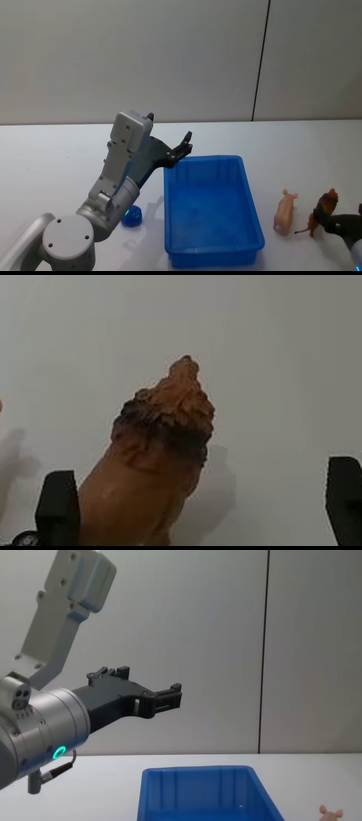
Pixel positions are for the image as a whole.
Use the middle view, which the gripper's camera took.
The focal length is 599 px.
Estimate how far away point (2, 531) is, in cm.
23.2
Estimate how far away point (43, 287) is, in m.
0.325
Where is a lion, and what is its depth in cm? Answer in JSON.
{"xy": [144, 483], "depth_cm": 18.6}
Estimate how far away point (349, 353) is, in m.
0.302
